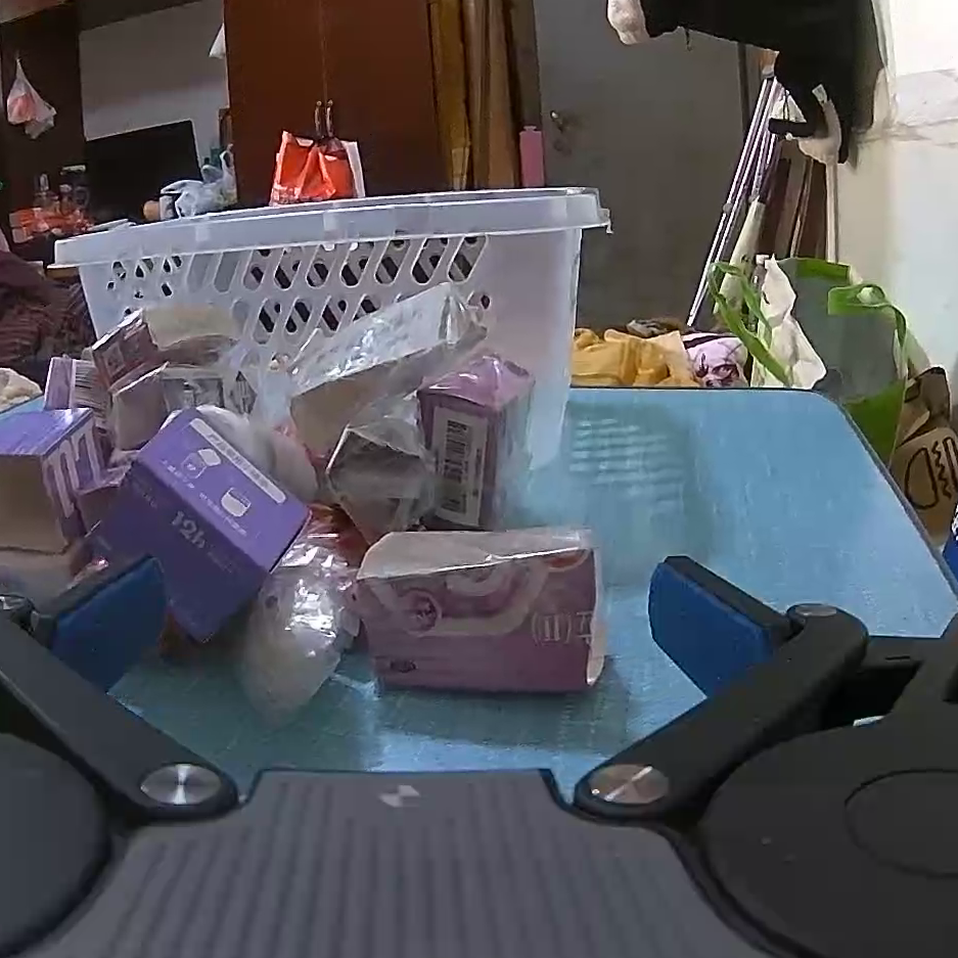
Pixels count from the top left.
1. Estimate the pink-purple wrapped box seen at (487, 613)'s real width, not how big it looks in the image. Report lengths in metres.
0.046 metres.
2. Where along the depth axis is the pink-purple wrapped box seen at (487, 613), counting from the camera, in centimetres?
20.0 centimetres.
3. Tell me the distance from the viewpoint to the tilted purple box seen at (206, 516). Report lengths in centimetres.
19.5 centimetres.
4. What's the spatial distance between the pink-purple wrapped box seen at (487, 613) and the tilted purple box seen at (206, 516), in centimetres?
8.0 centimetres.
